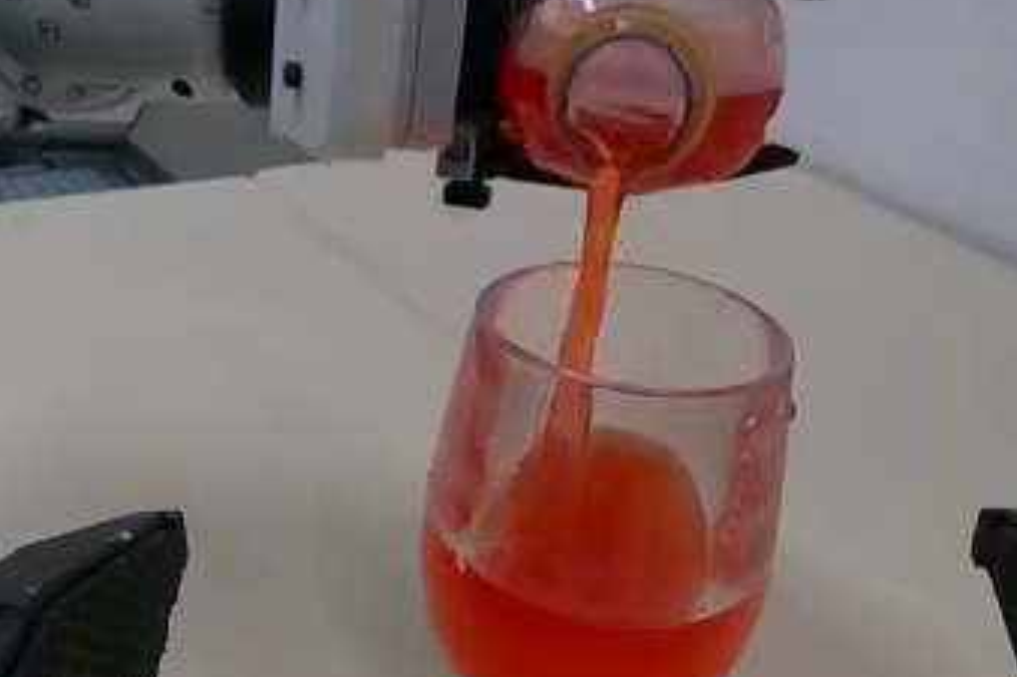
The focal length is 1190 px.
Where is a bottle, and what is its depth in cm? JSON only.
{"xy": [645, 49], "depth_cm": 24.1}
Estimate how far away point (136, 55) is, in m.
0.30
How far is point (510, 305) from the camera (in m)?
0.23
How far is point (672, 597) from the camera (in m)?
0.22
